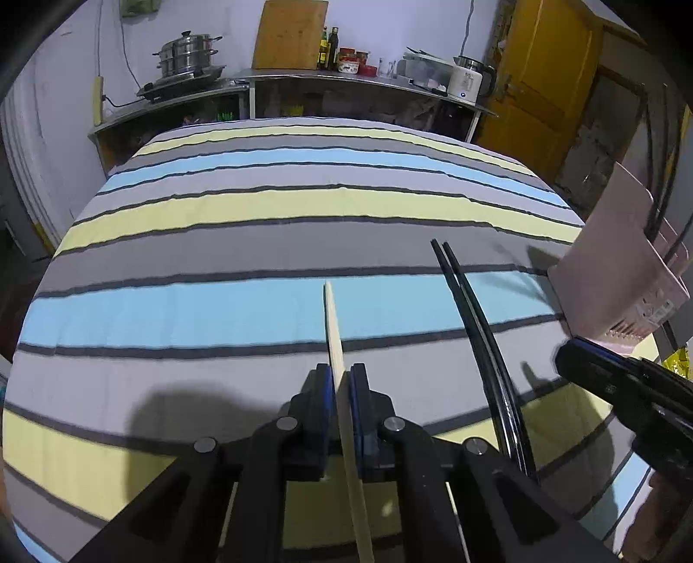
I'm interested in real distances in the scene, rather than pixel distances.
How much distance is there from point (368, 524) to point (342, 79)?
1.135 metres

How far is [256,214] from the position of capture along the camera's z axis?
19.2 centimetres

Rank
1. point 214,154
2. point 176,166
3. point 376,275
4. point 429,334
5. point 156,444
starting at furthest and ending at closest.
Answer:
point 214,154 > point 176,166 > point 376,275 > point 429,334 > point 156,444

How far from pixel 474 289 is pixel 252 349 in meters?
0.150

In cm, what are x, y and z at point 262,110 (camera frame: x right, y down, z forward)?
(-38.8, -92.5, 99.1)

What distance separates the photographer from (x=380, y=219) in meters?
0.204

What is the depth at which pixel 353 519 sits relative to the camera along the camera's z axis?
8.5cm

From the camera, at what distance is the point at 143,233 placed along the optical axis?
168 mm

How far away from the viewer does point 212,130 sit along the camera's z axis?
31.3cm

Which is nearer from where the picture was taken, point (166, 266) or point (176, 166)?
point (166, 266)

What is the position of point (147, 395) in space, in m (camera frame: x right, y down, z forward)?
(-0.101, 0.048, 0.104)

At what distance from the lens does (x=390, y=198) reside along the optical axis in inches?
8.87

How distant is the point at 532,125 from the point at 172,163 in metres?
1.758

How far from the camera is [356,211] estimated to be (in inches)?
8.13

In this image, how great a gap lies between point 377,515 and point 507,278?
0.191 meters

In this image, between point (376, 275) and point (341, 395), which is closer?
point (341, 395)

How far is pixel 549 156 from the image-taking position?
1.183 m

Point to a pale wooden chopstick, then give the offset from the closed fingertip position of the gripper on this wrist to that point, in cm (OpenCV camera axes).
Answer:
[336, 329], offset (-0.3, -2.0, 1.3)
